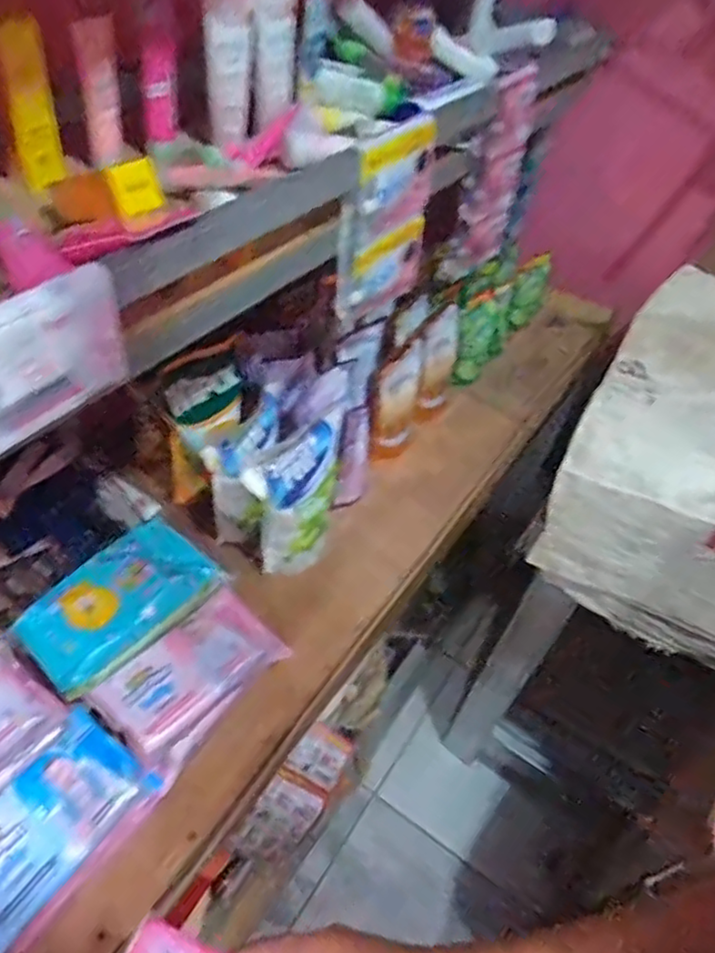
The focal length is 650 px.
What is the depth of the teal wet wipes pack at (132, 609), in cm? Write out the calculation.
Endpoints: (37, 667), (193, 543)
Real size ≈ 20.9 cm
Size in pixels = √((193 − 37)² + (667 − 543)²) = 199 px
Distance from the camera = focal length × real size ÷ size in pixels = 650 × 20.9 ÷ 199 = 68.3 cm
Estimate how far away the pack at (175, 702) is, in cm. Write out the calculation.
Endpoints: (124, 743), (261, 622)
Real size ≈ 18.8 cm
Size in pixels = √((261 − 124)² + (743 − 622)²) = 183 px
Distance from the camera = focal length × real size ÷ size in pixels = 650 × 18.8 ÷ 183 = 66.8 cm
